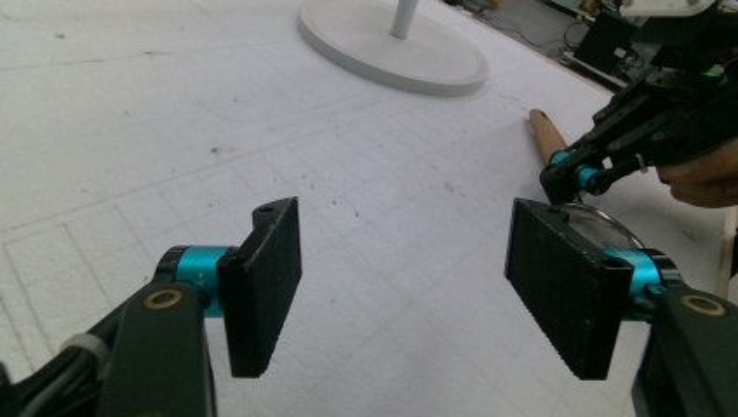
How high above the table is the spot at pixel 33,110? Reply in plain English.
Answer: Measured up from the table, the spot at pixel 33,110 is at 0.0 cm.
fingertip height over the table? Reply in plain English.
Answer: The tool tip's height over the table is 6.6 cm.
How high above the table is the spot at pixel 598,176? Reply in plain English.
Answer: Measured up from the table, the spot at pixel 598,176 is at 3.9 cm.
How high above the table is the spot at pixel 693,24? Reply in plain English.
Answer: The spot at pixel 693,24 is 12.3 cm above the table.
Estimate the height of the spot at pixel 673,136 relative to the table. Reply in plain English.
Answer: Relative to the table, the height of the spot at pixel 673,136 is 7.4 cm.
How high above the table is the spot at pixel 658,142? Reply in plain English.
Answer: The spot at pixel 658,142 is 6.8 cm above the table.
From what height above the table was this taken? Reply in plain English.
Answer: The lens's height over the table is 14.5 cm.
